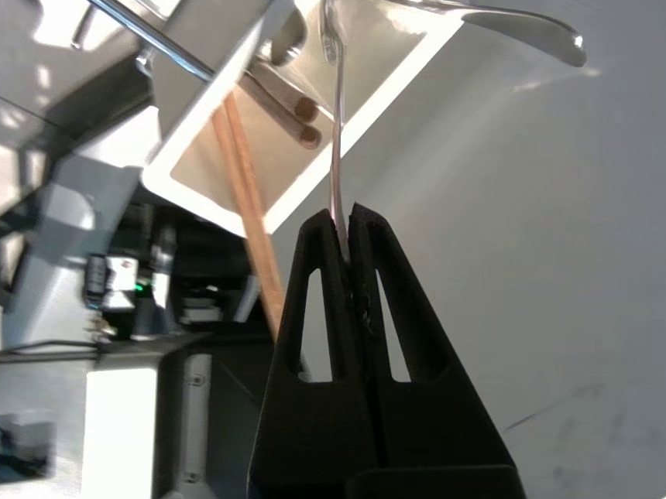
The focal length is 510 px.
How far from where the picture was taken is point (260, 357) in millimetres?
437

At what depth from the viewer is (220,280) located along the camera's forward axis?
77.1 cm

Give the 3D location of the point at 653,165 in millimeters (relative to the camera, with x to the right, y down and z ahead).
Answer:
(110, -29, 179)

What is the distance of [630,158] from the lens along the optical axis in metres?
0.187

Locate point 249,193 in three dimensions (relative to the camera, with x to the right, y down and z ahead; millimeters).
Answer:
(-47, -31, 280)

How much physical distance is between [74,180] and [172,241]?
165mm

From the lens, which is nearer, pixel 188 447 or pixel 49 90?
pixel 188 447

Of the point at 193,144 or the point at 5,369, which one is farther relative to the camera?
the point at 5,369

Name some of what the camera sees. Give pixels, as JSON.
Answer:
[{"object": "slim silver spoon", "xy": [338, 124]}]

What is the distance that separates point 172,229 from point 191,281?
0.310ft

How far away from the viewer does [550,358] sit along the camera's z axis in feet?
0.587

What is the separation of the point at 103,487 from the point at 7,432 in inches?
3.60

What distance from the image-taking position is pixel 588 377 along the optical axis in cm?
16.7

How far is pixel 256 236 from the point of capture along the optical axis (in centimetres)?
27.1

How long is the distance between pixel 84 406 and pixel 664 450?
0.406 m

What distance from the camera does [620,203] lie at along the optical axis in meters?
0.183

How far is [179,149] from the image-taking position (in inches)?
9.71

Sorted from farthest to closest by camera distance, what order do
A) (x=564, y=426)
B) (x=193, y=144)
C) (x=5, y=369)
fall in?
(x=5, y=369)
(x=193, y=144)
(x=564, y=426)
